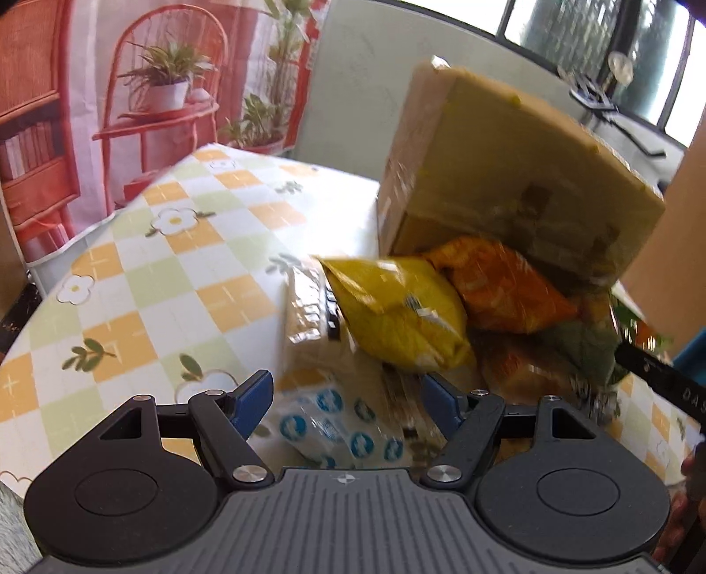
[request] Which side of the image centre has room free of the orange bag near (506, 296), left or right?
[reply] left
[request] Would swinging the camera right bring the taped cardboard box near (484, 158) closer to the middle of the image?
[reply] yes
